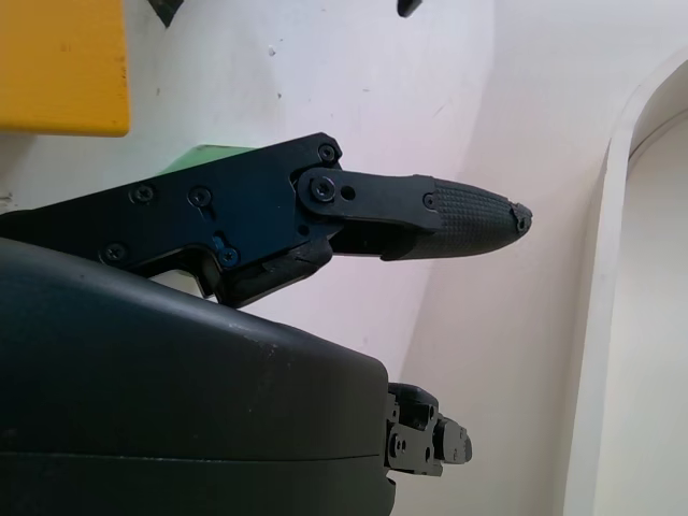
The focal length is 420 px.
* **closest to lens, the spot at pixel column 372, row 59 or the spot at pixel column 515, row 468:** The spot at pixel column 372, row 59.
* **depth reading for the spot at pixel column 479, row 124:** 0.909 m.
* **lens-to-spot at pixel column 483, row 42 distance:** 0.824 m.
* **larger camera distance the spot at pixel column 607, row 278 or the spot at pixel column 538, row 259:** The spot at pixel column 538, row 259.
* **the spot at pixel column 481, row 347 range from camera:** 0.836 m.
